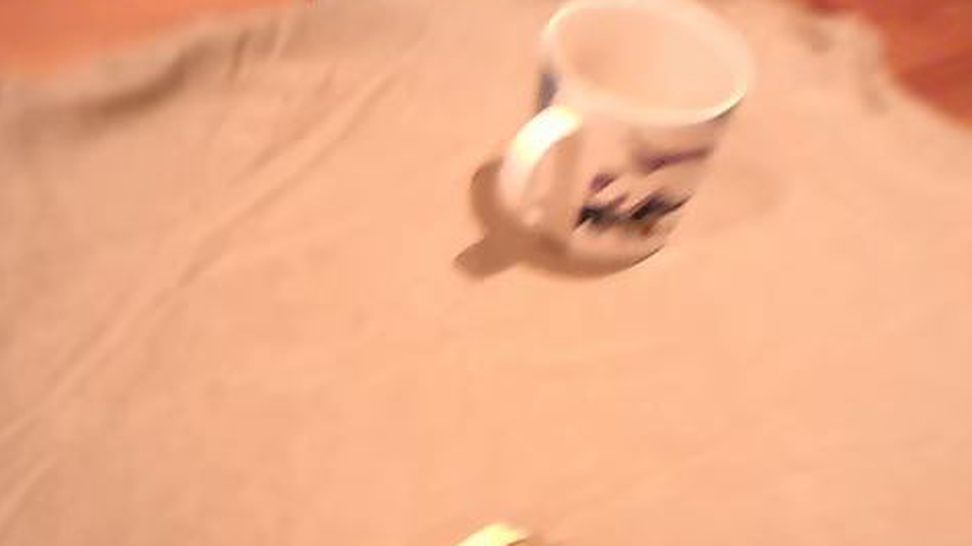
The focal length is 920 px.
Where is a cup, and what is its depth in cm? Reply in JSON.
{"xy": [644, 76], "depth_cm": 40.4}
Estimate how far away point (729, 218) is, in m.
0.430
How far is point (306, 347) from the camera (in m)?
0.343
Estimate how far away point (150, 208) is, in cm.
37.7
